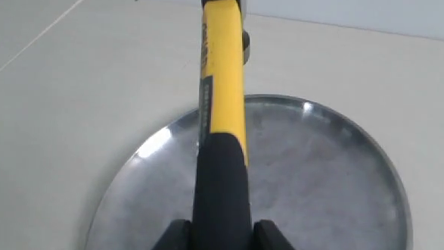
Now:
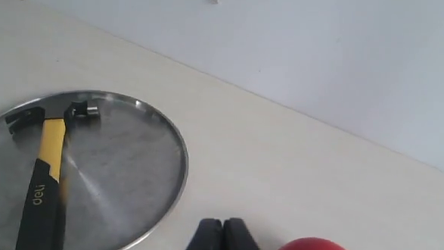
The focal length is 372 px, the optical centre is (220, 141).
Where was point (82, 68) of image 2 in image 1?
hidden
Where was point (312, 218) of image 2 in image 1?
out of view
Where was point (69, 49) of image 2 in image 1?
[195, 45]
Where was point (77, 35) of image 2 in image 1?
[200, 24]
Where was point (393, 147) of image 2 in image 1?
out of view
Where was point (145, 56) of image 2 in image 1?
[288, 27]
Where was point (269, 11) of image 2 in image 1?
out of view
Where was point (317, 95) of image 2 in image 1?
out of view
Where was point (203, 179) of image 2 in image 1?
[434, 213]
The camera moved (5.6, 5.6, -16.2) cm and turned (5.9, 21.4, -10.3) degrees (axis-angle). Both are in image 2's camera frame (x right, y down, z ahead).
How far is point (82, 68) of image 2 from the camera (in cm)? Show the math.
In image 1: hidden, so can't triangulate
Depth by eye ≈ 60.8 cm
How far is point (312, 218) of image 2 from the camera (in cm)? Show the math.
In image 1: out of view, so can't triangulate
Depth by eye ≈ 45.2 cm
